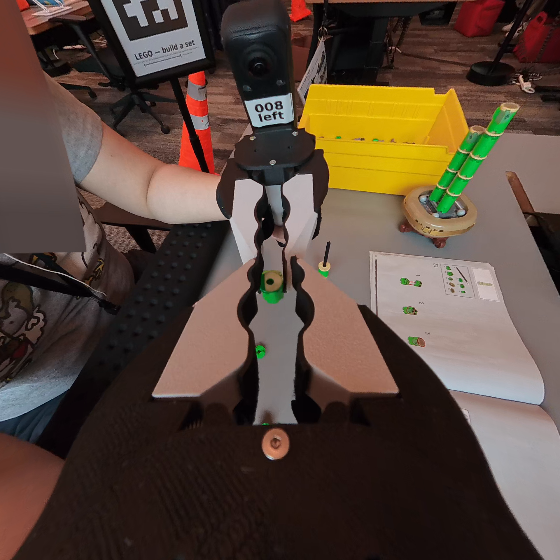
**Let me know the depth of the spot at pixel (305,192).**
18.8 centimeters

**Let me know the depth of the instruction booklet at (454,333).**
30.0 centimeters

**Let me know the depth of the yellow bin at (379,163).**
40.3 centimeters

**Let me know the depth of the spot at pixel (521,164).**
48.3 centimeters

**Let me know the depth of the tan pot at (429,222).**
34.3 centimeters

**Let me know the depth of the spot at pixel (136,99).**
199.0 centimeters

